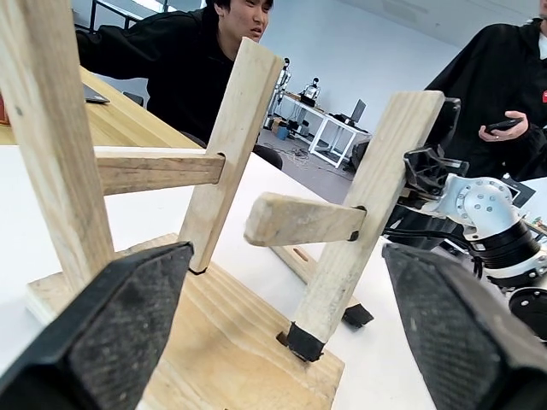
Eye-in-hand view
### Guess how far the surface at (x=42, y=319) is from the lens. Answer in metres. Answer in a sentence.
Looking through the camera, the surface at (x=42, y=319) is about 0.186 m away.

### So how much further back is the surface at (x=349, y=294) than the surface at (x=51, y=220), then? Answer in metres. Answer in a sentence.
The depth of the surface at (x=349, y=294) minus the depth of the surface at (x=51, y=220) comes out to 0.105 m.

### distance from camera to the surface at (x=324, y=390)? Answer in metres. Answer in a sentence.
Looking through the camera, the surface at (x=324, y=390) is about 0.213 m away.

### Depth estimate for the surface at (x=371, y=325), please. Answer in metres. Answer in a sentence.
The picture puts the surface at (x=371, y=325) at a depth of 0.353 m.

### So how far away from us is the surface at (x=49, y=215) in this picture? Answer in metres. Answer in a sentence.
By my estimate, the surface at (x=49, y=215) is 0.112 m from the camera.

